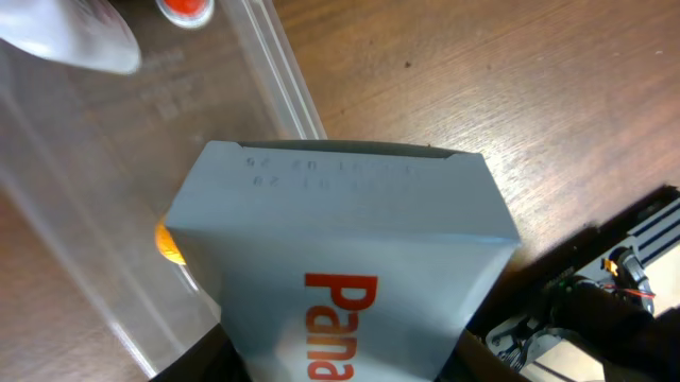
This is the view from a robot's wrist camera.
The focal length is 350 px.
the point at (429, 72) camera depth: 29.2 cm
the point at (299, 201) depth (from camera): 5.6 cm
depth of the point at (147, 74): 23.4 cm
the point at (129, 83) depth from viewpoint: 23.3 cm
